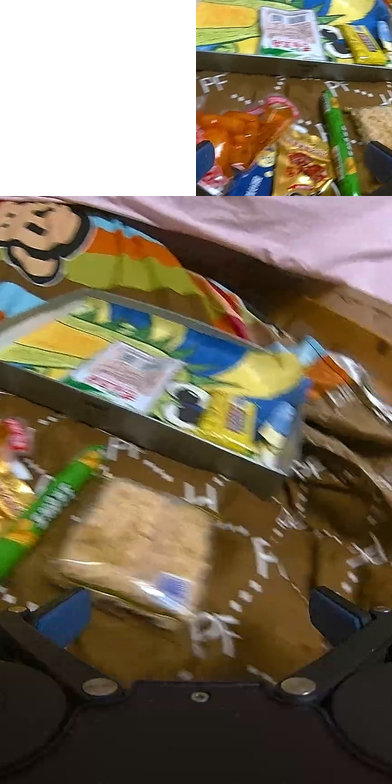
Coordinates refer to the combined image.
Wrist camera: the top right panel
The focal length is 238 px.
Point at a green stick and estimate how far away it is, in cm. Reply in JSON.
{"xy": [340, 151], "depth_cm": 21.3}
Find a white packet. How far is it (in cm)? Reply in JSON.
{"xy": [290, 33], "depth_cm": 36.0}
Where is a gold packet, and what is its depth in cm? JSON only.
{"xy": [304, 173], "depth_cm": 18.7}
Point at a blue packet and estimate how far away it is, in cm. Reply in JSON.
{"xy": [252, 186], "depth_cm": 17.1}
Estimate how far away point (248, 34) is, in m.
0.347
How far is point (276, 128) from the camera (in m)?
0.208
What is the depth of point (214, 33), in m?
0.340
